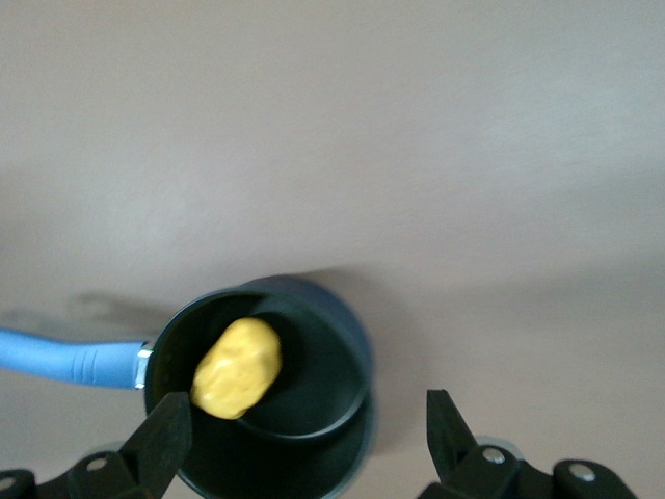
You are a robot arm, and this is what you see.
Looking through the camera, pixel [352, 426] is about 0.317 metres away.
The real-world distance between pixel [144, 353] and pixel [260, 335] is approximately 0.088 metres.
Pixel [260, 335] lies at roughly 0.294 metres from the camera.
Pixel [453, 123] appears at a camera distance of 0.314 metres.
The distance from the camera to pixel [342, 18] comes out to 0.318 metres.
Pixel [144, 353] has a depth from the camera of 0.297 metres.
Straight-line distance, pixel [558, 208] to pixel [589, 145]: 0.052 metres.
The Euclidean distance from pixel [453, 123] to pixel [342, 18] measures 0.122 metres.
